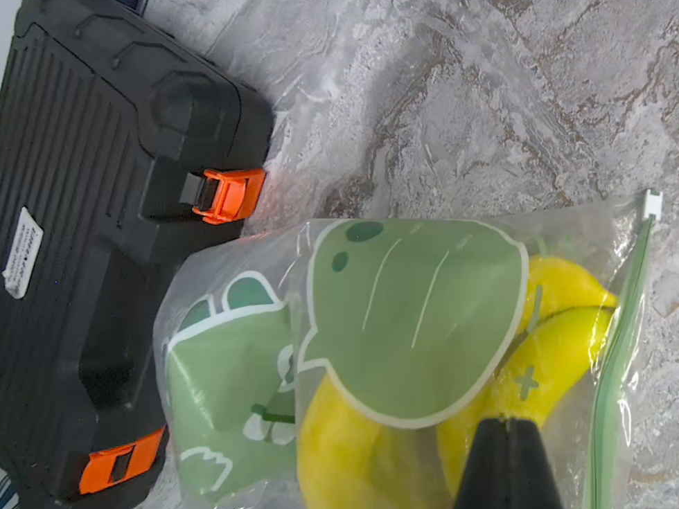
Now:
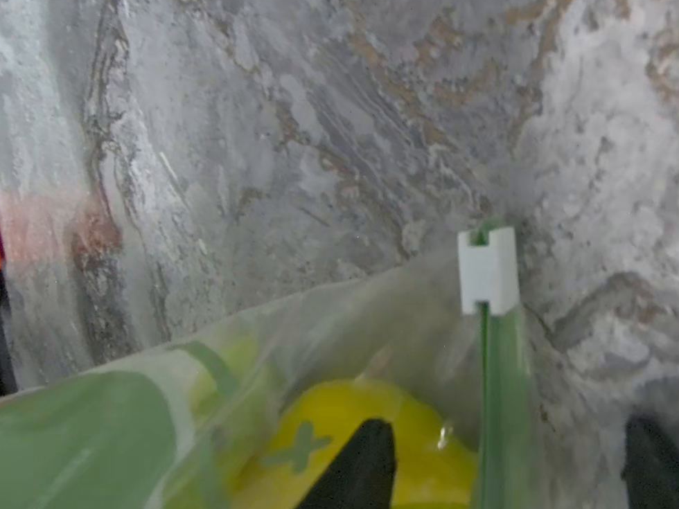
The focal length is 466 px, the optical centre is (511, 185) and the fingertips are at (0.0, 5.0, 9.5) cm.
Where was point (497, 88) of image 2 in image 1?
[608, 122]
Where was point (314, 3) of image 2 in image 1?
[536, 87]
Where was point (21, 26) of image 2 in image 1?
[353, 80]
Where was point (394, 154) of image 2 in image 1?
[560, 145]
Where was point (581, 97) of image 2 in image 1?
[638, 126]
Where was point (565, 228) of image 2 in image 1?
[628, 173]
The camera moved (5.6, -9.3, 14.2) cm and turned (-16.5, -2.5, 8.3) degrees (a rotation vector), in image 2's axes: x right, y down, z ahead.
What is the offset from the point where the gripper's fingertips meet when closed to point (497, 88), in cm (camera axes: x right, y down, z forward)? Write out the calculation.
Same point in image 1: (608, 122)
Lens distortion: small
Corrected for the turn = (608, 122) rotated by (16.5, 2.5, -8.3) degrees = (618, -42)
Disparity in y = -42 - 88 = -130 px
Pixels from centre = -42 - 185 = -227 px
Depth = (focal length * move down - pixels from centre * move ahead) / disparity = (466 * (-9.3) - (-227) * 14.2) / (-130) = (-4333.8 - (-3223.4)) / (-130) = -1110.4 / (-130) = 8.5 cm
Right of the camera = (x - centre x) * depth / focal length = (497 - 511) * 8.5 / 466 = -0.3 cm
Down from the camera = (y - centre y) * depth / focal length = (88 - 185) * 8.5 / 466 = -1.8 cm
Offset = (right, down, depth) - fingertips = (-0.3, -1.8, 8.5) - (0.0, 5.0, 9.5) = (-0.3, -6.8, -1.0) cm
Between the fingers? no
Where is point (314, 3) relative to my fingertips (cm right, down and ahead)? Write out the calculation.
Same point in image 1: (536, 87)
Lens distortion: small
Corrected for the turn = (536, 87) rotated by (16.5, 2.5, -8.3) degrees = (534, -71)
Disparity in x = 534 - 314 = 220 px
Pixels from centre = 534 - 511 = 23 px
Depth = (focal length * move right - pixels from centre * move ahead) / disparity = (466 * 5.6 - 23 * 14.2) / 220 = (2609.6 - 326.6) / 220 = 2283 / 220 = 10.4 cm
Right of the camera: about -4.4 cm
Down from the camera: about -3.8 cm
Offset = (right, down, depth) - fingertips = (-4.4, -3.8, 10.4) - (0.0, 5.0, 9.5) = (-4.4, -8.8, 0.9) cm
Between the fingers? no
